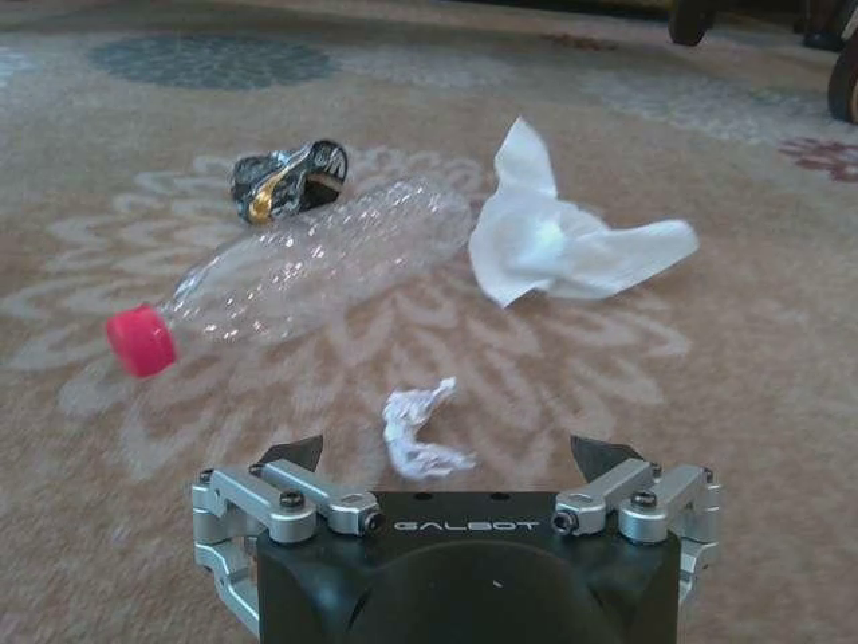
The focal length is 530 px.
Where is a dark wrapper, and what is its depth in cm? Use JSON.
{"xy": [288, 179], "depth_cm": 39.5}
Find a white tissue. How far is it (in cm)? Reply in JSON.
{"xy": [563, 242], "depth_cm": 35.2}
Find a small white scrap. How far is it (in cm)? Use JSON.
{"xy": [409, 458], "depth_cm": 23.5}
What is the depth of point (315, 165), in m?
0.382
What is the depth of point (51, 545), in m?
0.194
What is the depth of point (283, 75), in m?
0.766
